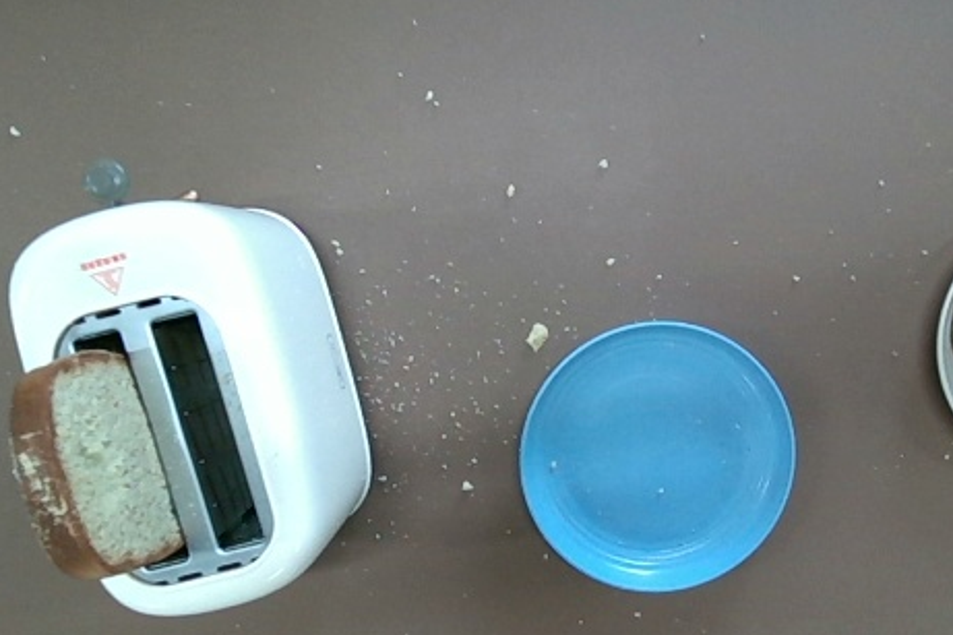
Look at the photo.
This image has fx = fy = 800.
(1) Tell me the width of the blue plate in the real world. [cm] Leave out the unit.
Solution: 20.0
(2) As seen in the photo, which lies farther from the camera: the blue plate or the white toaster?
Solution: blue plate
